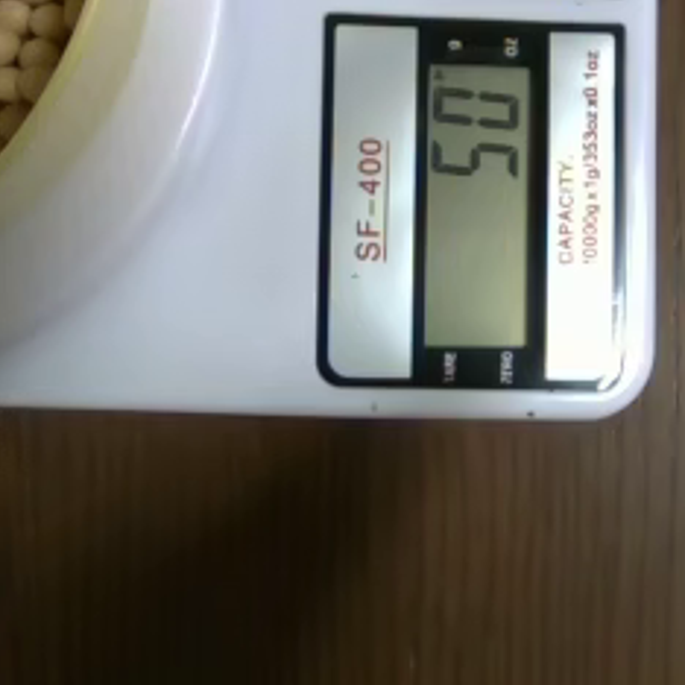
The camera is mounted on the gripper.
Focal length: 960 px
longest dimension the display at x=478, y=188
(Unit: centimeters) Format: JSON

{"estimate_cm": 5.1}

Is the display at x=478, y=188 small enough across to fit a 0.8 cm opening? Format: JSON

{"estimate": false}

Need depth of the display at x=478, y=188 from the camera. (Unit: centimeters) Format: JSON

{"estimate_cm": 17.5}

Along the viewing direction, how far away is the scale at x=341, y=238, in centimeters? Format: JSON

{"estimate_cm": 17.4}

